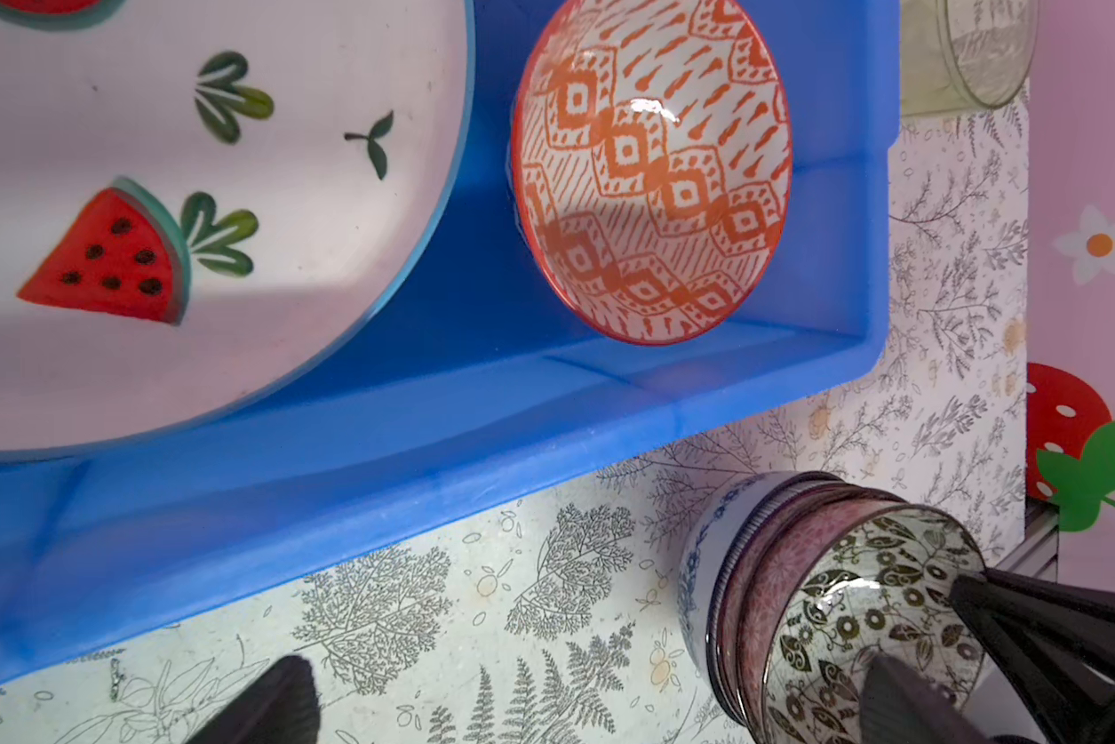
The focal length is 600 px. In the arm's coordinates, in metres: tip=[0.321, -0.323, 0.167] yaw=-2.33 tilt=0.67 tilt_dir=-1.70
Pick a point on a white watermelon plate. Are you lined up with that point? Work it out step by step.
White watermelon plate: at (87, 111)
Spot straight below the gripper: (385, 486)
Offset right in the image ≈ -0.069 m
Offset up in the image ≈ 0.100 m
Image right, in the arm's axes = (cos(yaw), sin(yaw)) = (cos(-2.33), sin(-2.33)) = (-0.688, -0.725)
Image up, in the arm's axes = (-sin(yaw), cos(yaw)) = (0.725, -0.688)
Move = offset right × image right + offset up × image up = -0.069 × (-0.688, -0.725) + 0.100 × (0.725, -0.688) = (0.120, -0.019) m
Target = tip + move = (0.321, -0.323) + (0.120, -0.019) = (0.441, -0.342) m
Length of the move = √(0.120² + (-0.019)²) = 0.121 m
Lined up (within 0.02 m)? 0.121 ≥ 0.02, so no
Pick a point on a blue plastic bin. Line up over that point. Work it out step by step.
Blue plastic bin: at (411, 453)
Spot straight below the gripper: (385, 486)
Offset right in the image ≈ -0.005 m (as if seen from straight overhead; perspective puts the point's pixel right of the landing spot)
Offset up in the image ≈ 0.020 m
Image right, in the arm's axes = (cos(yaw), sin(yaw)) = (cos(-2.33), sin(-2.33)) = (-0.688, -0.725)
Image up, in the arm's axes = (-sin(yaw), cos(yaw)) = (0.725, -0.688)
Move = offset right × image right + offset up × image up = -0.005 × (-0.688, -0.725) + 0.020 × (0.725, -0.688) = (0.018, -0.010) m
Target = tip + move = (0.321, -0.323) + (0.018, -0.010) = (0.339, -0.333) m
Length of the move = √(0.018² + (-0.010)²) = 0.021 m
Already lined up (within 0.02 m)? 0.021 ≥ 0.02, so no
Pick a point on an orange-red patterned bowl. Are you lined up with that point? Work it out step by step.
Orange-red patterned bowl: at (651, 154)
Spot straight below the gripper: (385, 486)
Offset right in the image ≈ 0.114 m
Offset up in the image ≈ 0.112 m
Image right, in the arm's axes = (cos(yaw), sin(yaw)) = (cos(-2.33), sin(-2.33)) = (-0.688, -0.725)
Image up, in the arm's axes = (-sin(yaw), cos(yaw)) = (0.725, -0.688)
Move = offset right × image right + offset up × image up = 0.114 × (-0.688, -0.725) + 0.112 × (0.725, -0.688) = (0.003, -0.160) m
Target = tip + move = (0.321, -0.323) + (0.003, -0.160) = (0.324, -0.483) m
Length of the move = √(0.003² + (-0.160)²) = 0.160 m
Lined up (within 0.02 m)? 0.160 ≥ 0.02, so no
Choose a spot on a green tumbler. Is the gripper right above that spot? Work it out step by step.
Green tumbler: at (965, 0)
Spot straight below the gripper: (385, 486)
Offset right in the image ≈ 0.223 m
Offset up in the image ≈ 0.170 m
Image right, in the arm's axes = (cos(yaw), sin(yaw)) = (cos(-2.33), sin(-2.33)) = (-0.688, -0.725)
Image up, in the arm's axes = (-sin(yaw), cos(yaw)) = (0.725, -0.688)
Move = offset right × image right + offset up × image up = 0.223 × (-0.688, -0.725) + 0.170 × (0.725, -0.688) = (-0.030, -0.279) m
Target = tip + move = (0.321, -0.323) + (-0.030, -0.279) = (0.291, -0.602) m
Length of the move = √((-0.030)² + (-0.279)²) = 0.281 m
Lined up (within 0.02 m)? 0.281 ≥ 0.02, so no
